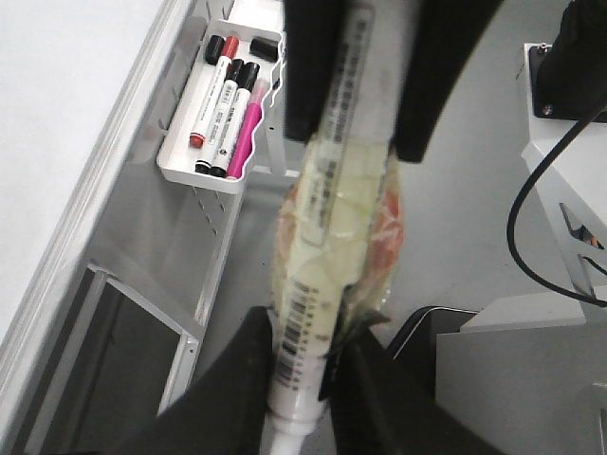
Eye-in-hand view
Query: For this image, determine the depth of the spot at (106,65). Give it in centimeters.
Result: About 29.2 cm.
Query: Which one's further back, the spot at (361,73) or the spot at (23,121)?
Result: The spot at (23,121).
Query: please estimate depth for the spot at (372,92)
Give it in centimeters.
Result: About 8.1 cm.
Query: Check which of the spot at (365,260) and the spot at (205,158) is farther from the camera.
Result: The spot at (205,158).
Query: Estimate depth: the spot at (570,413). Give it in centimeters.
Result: About 50.6 cm.
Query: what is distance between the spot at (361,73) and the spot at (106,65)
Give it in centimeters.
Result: About 25.8 cm.
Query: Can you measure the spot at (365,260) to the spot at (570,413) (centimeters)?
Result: About 54.0 cm.
